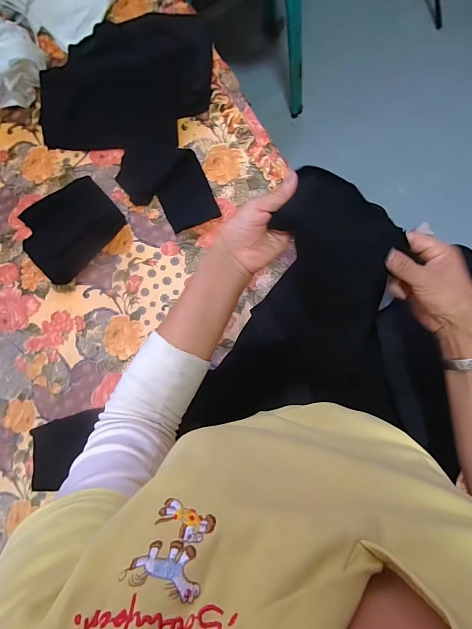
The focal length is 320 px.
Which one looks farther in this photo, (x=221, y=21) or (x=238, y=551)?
(x=221, y=21)

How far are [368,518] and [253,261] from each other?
9.81 inches

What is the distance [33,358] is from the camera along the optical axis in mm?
624

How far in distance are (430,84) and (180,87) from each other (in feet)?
4.549

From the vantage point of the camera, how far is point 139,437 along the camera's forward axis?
302 mm

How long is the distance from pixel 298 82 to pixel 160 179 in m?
0.764

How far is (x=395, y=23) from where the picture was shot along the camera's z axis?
4.259 ft

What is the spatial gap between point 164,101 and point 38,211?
31.7cm

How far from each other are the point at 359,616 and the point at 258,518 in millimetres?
58

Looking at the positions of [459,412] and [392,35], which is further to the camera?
[392,35]

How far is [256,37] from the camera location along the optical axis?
1.239m

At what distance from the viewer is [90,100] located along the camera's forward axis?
61.9 centimetres

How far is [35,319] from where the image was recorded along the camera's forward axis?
2.069 feet

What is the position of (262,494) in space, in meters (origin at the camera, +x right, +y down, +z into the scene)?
(0.016, 0.105, 0.188)

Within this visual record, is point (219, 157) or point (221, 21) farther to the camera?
point (221, 21)

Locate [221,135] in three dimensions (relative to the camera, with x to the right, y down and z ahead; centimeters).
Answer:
(-2.9, -34.5, 61.8)

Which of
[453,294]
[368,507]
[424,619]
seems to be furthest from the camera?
[453,294]

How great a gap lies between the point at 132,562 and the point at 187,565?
0.027m

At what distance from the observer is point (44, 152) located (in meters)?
0.676

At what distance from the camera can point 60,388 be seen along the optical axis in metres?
0.615

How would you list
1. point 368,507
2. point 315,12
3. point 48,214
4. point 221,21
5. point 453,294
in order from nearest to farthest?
point 368,507 < point 453,294 < point 48,214 < point 221,21 < point 315,12

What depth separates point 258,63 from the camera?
1.300 metres

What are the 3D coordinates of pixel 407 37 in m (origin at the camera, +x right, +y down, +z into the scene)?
(0.699, -1.130, 1.305)
